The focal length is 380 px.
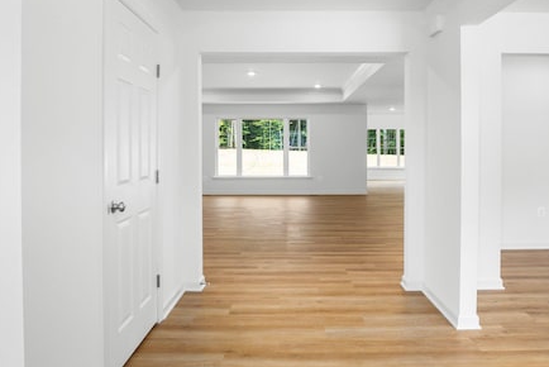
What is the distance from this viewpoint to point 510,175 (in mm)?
4569

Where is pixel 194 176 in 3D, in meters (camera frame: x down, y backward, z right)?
(-0.07, -3.39, -0.71)

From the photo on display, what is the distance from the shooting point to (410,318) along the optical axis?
9.61 feet

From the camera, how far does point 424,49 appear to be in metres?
3.22

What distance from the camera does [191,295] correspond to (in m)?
3.40

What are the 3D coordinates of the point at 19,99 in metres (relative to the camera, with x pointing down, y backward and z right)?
(-0.30, -1.34, -0.90)

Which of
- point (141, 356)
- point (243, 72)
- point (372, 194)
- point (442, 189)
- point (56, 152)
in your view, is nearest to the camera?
point (56, 152)

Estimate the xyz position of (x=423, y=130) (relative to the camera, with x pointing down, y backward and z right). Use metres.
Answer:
(-0.48, -3.31, 1.33)

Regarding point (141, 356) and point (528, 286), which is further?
point (528, 286)

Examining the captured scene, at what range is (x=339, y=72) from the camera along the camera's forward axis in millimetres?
7298

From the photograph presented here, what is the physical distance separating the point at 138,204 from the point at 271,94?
7295 mm

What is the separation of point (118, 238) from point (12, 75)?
3.60 ft

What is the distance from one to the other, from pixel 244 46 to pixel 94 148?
185 cm

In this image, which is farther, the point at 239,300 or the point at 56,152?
the point at 239,300

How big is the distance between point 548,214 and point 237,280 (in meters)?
3.92

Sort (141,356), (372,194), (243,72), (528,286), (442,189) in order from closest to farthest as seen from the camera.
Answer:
1. (141,356)
2. (442,189)
3. (528,286)
4. (243,72)
5. (372,194)

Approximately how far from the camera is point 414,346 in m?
2.54

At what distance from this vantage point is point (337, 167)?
10.3 metres

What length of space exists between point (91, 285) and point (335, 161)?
884cm

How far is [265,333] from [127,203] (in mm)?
1300

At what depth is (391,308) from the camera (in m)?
3.10

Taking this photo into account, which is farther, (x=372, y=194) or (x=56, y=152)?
(x=372, y=194)

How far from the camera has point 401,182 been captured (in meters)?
13.5
